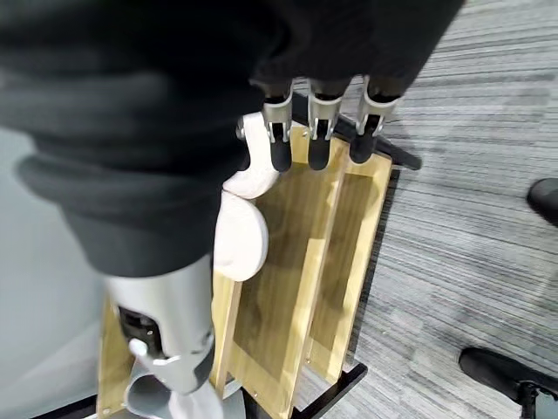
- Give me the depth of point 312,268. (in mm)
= 463
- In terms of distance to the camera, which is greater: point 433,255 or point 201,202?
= point 433,255
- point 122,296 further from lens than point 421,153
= no
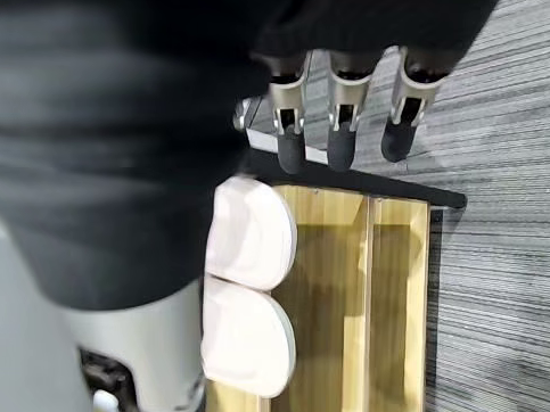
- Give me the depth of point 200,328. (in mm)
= 82
